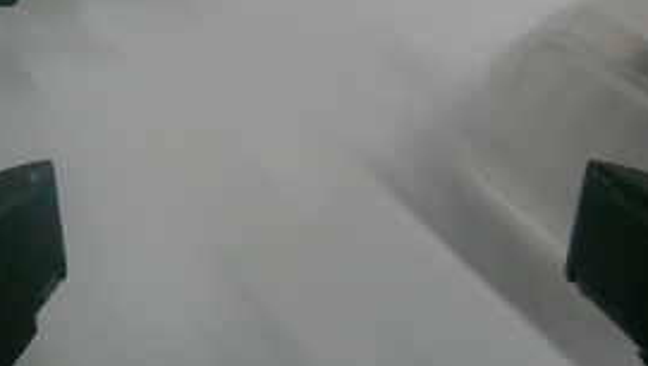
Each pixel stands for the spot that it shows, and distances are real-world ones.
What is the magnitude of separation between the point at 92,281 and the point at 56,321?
0.020 m

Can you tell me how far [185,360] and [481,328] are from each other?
4.46 inches

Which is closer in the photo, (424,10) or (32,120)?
(32,120)

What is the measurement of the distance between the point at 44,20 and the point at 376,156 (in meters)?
0.209

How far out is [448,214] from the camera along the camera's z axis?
0.236m

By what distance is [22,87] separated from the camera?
257 millimetres

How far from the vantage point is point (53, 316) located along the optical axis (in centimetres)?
19.8

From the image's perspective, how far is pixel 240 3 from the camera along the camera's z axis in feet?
0.991

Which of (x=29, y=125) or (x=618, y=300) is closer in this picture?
(x=618, y=300)

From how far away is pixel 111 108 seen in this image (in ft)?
0.832

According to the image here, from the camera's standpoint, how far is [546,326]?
0.700ft

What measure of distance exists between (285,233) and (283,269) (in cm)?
1.6

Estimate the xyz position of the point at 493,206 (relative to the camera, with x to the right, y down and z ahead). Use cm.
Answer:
(7.4, 1.0, 24.0)

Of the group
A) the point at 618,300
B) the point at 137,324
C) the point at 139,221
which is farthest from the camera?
the point at 139,221

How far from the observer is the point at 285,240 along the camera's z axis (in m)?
0.224

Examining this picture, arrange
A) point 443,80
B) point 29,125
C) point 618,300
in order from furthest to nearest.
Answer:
1. point 443,80
2. point 29,125
3. point 618,300

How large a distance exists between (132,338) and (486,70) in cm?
21.8

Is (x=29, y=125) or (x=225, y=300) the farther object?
(x=29, y=125)

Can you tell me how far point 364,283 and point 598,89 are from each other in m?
0.112

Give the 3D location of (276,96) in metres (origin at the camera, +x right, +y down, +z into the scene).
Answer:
(-0.025, -0.044, 0.265)

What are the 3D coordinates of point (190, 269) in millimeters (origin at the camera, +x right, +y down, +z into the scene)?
(-56, 35, 213)

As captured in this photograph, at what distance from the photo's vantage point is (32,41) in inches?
10.80

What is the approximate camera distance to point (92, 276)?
208 mm
